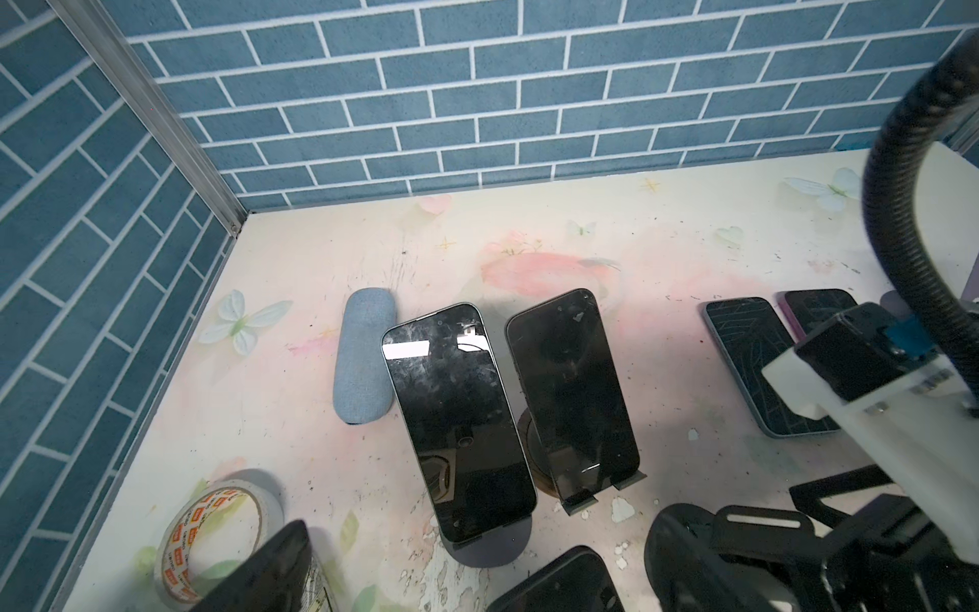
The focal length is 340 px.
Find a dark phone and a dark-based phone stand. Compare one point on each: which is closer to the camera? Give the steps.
Dark phone: pixel (440, 362), depth ≈ 23.4 cm
Dark-based phone stand: pixel (497, 546), depth ≈ 29.0 cm
Comparison: 23.4 < 29.0
Closer: dark phone
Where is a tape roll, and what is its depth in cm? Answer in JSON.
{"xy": [171, 568], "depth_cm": 28.8}
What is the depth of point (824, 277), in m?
0.415
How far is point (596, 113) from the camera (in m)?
0.516
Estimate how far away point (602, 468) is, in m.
0.267
